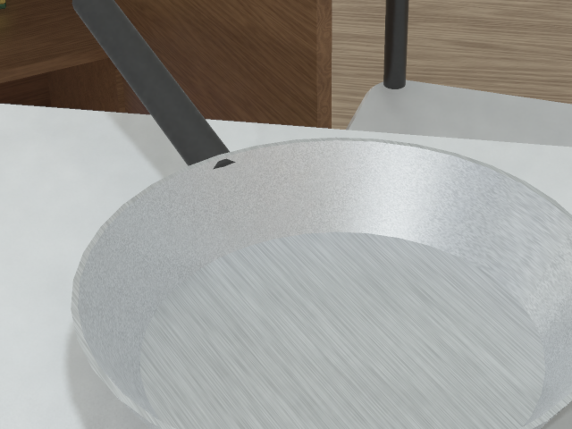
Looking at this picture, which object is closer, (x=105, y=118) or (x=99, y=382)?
(x=99, y=382)

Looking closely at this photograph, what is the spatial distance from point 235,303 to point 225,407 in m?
0.07

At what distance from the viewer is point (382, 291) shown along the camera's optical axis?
0.65 meters

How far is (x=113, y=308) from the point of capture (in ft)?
2.01

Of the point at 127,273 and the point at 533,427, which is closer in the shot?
the point at 533,427

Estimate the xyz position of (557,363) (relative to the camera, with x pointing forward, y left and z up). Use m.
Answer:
(0.595, -0.121, -0.066)

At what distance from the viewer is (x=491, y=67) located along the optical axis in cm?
266.8

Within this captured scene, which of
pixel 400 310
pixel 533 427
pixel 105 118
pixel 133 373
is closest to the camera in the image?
pixel 533 427

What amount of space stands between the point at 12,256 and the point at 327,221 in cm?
16.3

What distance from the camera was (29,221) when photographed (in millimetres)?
714

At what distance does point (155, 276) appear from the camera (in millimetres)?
648

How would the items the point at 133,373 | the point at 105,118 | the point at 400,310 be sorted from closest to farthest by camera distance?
the point at 133,373 → the point at 400,310 → the point at 105,118

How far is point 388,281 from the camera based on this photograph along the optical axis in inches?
25.96

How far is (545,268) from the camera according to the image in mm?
635

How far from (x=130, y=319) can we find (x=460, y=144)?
0.25 meters

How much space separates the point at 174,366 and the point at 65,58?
0.93 m

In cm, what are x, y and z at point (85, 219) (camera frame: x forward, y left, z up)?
(71.5, 10.7, -0.3)

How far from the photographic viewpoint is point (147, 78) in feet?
2.38

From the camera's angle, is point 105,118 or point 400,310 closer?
point 400,310

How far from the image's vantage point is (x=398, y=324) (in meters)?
0.63

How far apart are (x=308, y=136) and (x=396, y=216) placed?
0.369ft

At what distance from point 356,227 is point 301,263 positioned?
0.130 feet

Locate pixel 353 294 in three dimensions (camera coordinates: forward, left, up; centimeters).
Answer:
(65.1, -3.3, -3.9)
